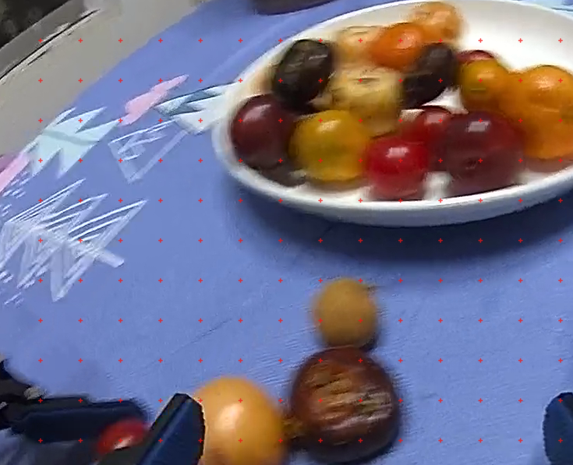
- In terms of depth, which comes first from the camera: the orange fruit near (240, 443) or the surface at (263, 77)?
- The orange fruit near (240, 443) is closest.
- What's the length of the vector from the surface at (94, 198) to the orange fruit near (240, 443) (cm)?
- Just about 26.6 centimetres.
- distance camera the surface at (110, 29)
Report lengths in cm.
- Close to 137.7 centimetres.
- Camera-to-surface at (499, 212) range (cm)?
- I'd say 18.3 centimetres.
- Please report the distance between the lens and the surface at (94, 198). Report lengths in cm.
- 35.4 centimetres.
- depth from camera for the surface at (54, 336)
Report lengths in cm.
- It's about 25.4 centimetres away.
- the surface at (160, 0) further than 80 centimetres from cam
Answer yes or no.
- Yes.
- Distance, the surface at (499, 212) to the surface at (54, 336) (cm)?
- My estimate is 24.6 centimetres.
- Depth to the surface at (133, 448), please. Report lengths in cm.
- Depth: 9.1 centimetres.
